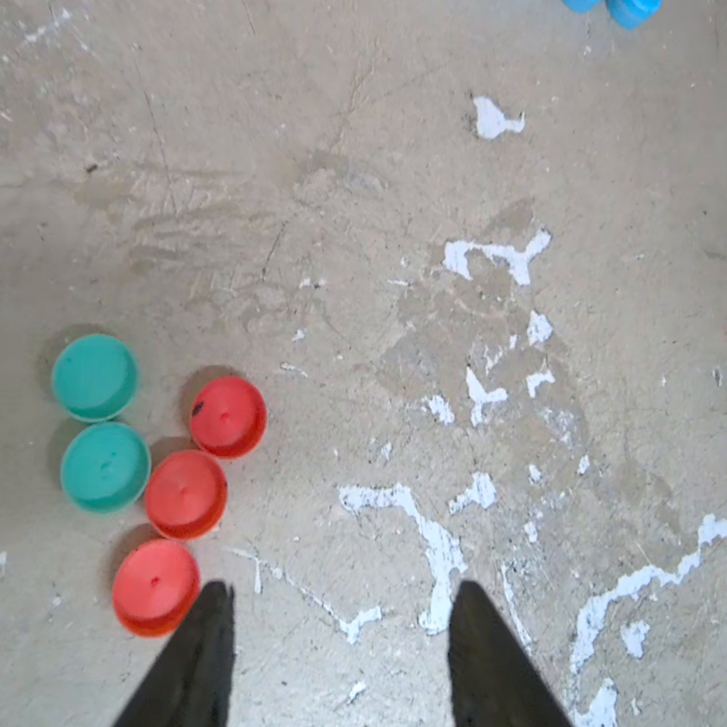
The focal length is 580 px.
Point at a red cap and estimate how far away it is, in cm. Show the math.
Pixel: (230, 414)
Edge pixels: (195, 400), (263, 434)
Apparent size = √((263 - 195)² + (434 - 400)²) = 76 px
Real size ≈ 2.6 cm
Distance from the camera = focal length · real size / apparent size = 580 · 2.6 / 76 = 19.8 cm
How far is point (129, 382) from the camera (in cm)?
19.4
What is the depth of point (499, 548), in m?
0.234
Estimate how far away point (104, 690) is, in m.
0.176
